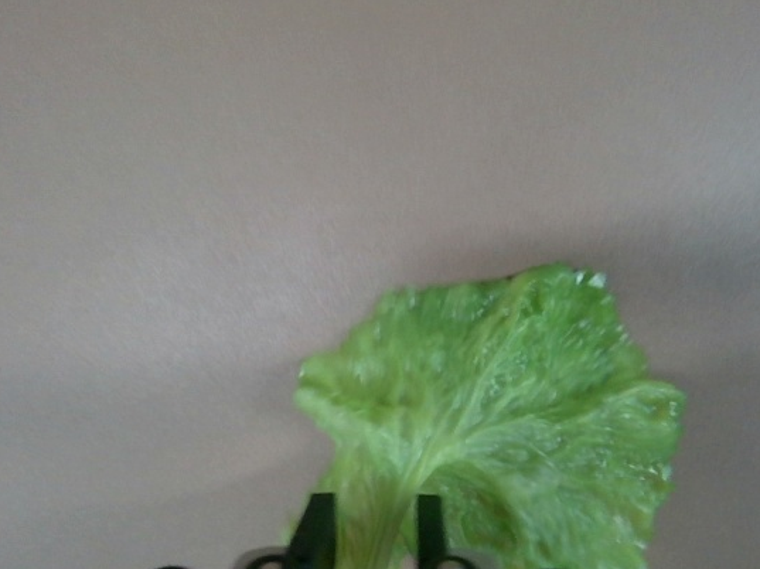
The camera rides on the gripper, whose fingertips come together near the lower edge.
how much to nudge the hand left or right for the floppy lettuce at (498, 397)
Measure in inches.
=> 1.6 in to the right
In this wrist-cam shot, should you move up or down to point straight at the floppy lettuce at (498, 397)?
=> Up
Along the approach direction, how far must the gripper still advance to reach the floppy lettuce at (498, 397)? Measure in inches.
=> 0.6 in
